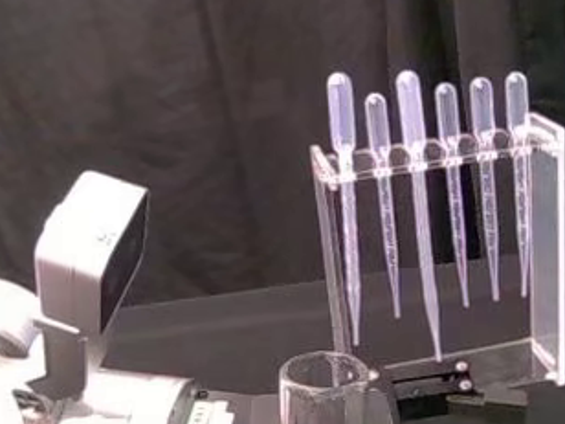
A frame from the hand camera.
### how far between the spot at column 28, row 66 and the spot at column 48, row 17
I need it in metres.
0.097 m

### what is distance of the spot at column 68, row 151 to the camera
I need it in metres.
1.257 m

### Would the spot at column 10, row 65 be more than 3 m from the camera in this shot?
no

